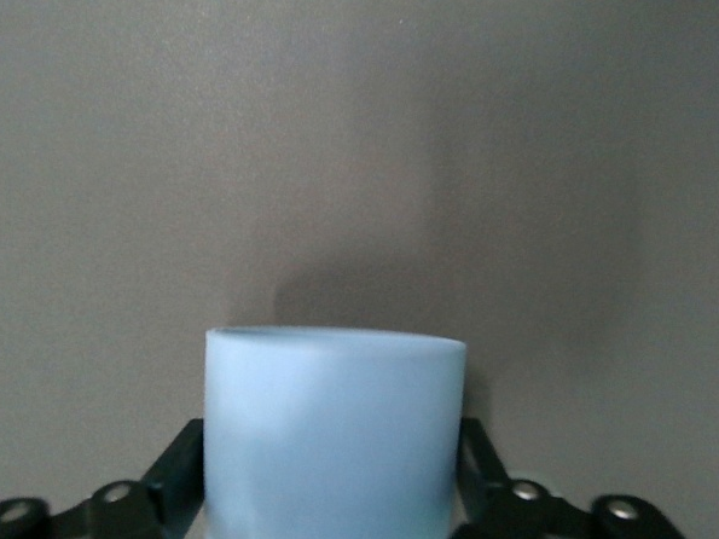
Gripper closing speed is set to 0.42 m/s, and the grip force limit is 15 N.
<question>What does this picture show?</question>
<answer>It shows a light blue cylindrical object, probably a cup, between the black fingers of a gripper against a plain greyish surface.</answer>
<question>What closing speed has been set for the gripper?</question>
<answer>0.42 m/s</answer>
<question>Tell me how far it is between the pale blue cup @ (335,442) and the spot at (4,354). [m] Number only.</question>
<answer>0.159</answer>
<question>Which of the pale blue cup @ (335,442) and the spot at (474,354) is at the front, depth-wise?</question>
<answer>pale blue cup @ (335,442)</answer>
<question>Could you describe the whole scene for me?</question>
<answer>A pale blue, cup-like object sits between two black gripper fingers at the bottom of the view. Behind it is a plain grey-brown surface with soft, dark shadows falling across it. Nothing else stands out in the scene.</answer>
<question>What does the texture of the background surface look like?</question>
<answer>Plain with a fine, grainy look</answer>
